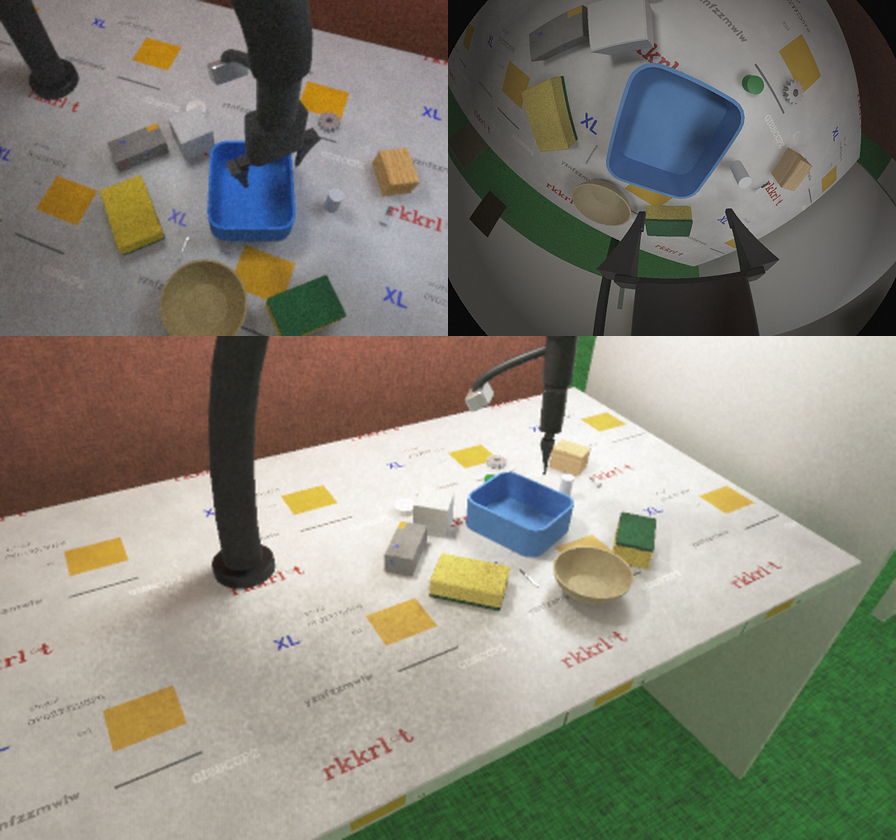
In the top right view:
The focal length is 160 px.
distance between the cylinder at pixel (740, 174) and the bolt at pixel (756, 190): 3.7 inches
the sponge at pixel (668, 220) distance to camera: 10.8 inches
distance camera to the block at pixel (620, 26): 3.6 inches
camera-nearest of the cylinder at pixel (740, 174) and the cap at pixel (753, 84): the cap
closest to lens, the bolt at pixel (756, 190) or the spot at pixel (627, 152): the spot at pixel (627, 152)
more distant: the bowl at pixel (602, 203) or the bin at pixel (671, 131): the bowl
